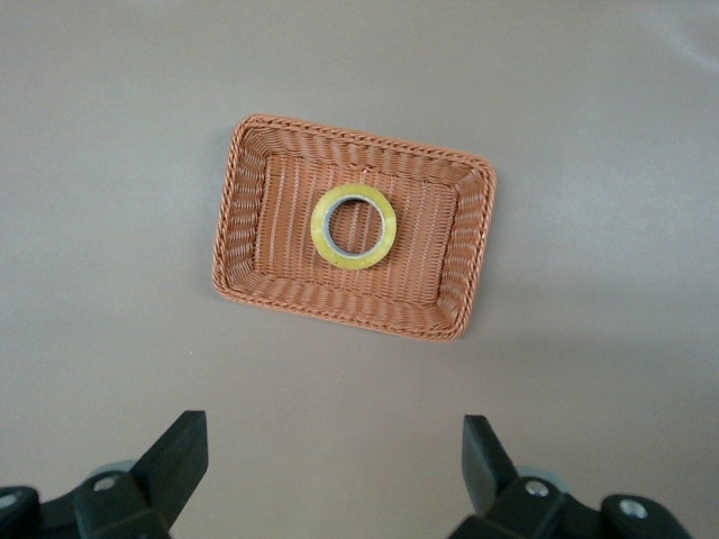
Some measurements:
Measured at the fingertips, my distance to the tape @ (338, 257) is 43.1 centimetres.
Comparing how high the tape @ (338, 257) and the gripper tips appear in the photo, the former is higher.
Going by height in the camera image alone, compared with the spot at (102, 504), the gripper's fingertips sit higher.
